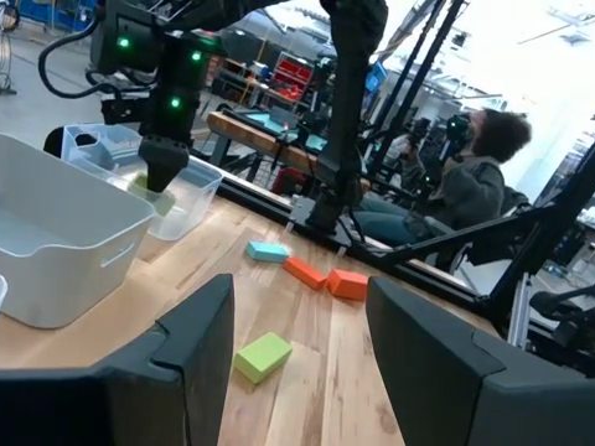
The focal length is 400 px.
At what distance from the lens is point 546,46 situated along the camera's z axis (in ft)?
13.078

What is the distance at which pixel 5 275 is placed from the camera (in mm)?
267

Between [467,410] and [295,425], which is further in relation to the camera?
[295,425]

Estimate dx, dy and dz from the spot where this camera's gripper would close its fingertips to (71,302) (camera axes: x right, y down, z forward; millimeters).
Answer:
(-175, 40, 183)

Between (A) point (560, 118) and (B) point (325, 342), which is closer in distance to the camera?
(B) point (325, 342)

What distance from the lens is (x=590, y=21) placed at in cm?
385.9

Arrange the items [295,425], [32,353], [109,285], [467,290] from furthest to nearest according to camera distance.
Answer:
1. [467,290]
2. [109,285]
3. [295,425]
4. [32,353]

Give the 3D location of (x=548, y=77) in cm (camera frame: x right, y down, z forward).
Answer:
(245.4, -142.9, 405.3)

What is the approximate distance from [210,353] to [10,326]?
0.283 metres

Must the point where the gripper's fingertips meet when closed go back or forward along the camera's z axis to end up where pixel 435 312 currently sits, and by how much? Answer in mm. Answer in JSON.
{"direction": "back", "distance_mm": 26}

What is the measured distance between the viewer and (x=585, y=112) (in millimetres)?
4008

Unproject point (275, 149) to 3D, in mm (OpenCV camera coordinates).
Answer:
(-94, -310, 1688)

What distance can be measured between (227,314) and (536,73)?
4.862 metres

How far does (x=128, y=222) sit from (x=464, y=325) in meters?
0.369

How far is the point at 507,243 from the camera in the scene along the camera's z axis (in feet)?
2.508

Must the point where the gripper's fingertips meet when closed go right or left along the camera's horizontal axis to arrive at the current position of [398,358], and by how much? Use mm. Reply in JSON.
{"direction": "right", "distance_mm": 18}

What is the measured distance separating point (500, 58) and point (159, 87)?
175.96 inches

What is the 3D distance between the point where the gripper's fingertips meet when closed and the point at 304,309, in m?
0.398

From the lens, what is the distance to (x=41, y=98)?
377.2 cm

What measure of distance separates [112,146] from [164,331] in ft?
2.096

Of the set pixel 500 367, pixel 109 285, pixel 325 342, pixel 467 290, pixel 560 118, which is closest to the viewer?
pixel 500 367

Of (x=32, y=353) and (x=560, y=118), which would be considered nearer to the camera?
(x=32, y=353)

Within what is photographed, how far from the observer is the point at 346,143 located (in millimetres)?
689

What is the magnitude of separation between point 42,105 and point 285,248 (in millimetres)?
3919

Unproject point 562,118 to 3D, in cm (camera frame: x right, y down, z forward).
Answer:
(259.0, -102.8, 406.1)

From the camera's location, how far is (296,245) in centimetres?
68.8

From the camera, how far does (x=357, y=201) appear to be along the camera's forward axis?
0.758m
